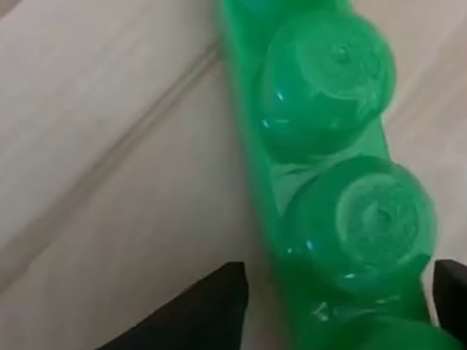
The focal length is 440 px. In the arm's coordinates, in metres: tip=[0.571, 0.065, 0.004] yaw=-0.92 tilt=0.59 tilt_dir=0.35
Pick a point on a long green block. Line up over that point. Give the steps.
Long green block: at (328, 189)
Spot straight below the gripper: (334, 280)
Offset right in the picture ~ -0.011 m
Offset up in the picture ~ 0.015 m
Picture right, in the arm's axes = (cos(yaw), sin(yaw)) = (cos(-0.92), sin(-0.92)) = (0.606, -0.796)
Picture up, in the arm's axes = (-sin(yaw), cos(yaw)) = (0.796, 0.606)
Move = offset right * picture right + offset up * picture up = -0.011 * (0.606, -0.796) + 0.015 * (0.796, 0.606) = (0.005, 0.018) m
Target = tip + move = (0.571, 0.065) + (0.005, 0.018) = (0.576, 0.083) m
Distance to move = sqrt(0.005**2 + 0.018**2) = 0.019 m
Lined up before the move (within 0.02 m)? 0.019 < 0.02, so yes
